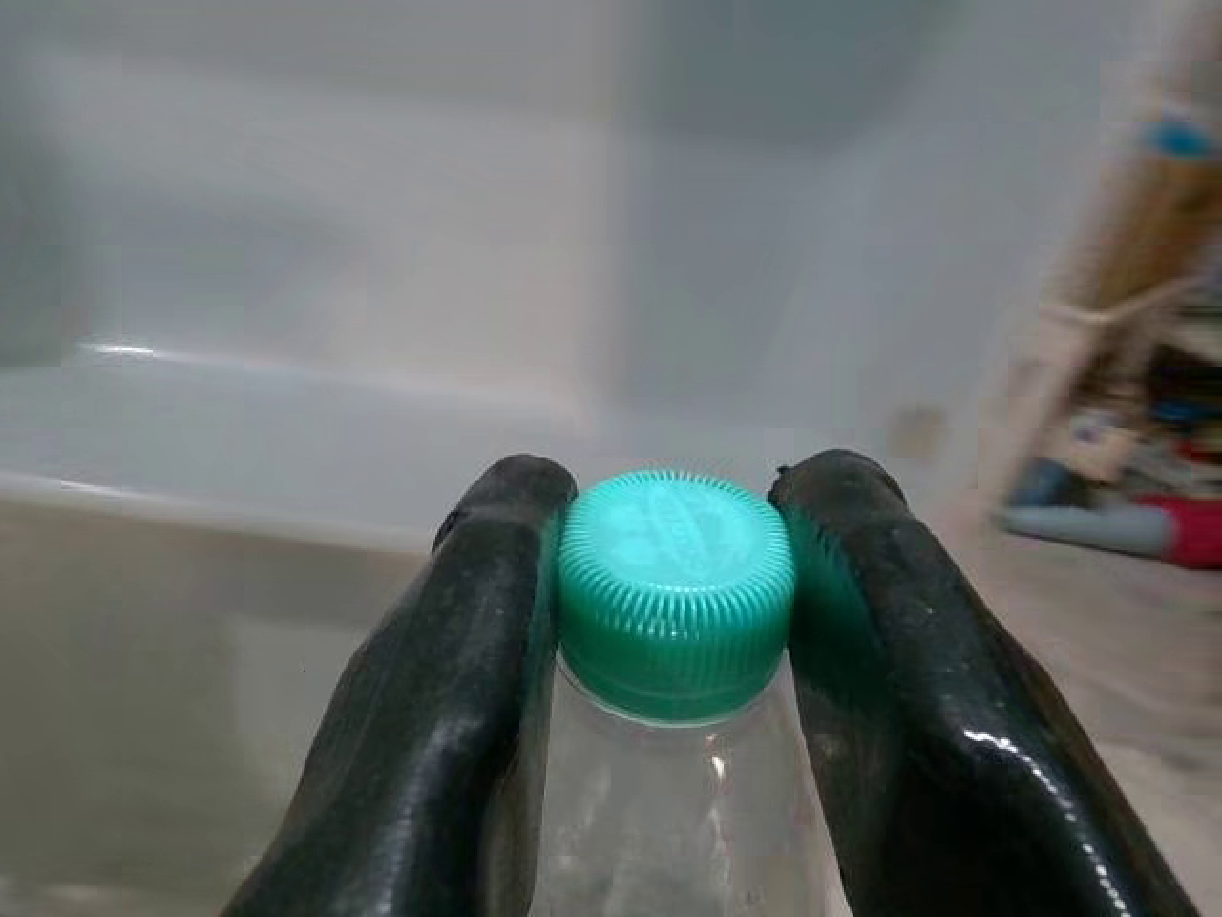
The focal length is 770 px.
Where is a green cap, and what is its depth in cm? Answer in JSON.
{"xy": [676, 564], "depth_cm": 8.4}
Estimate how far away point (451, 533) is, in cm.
7.6
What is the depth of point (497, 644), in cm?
6.2
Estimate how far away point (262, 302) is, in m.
0.23
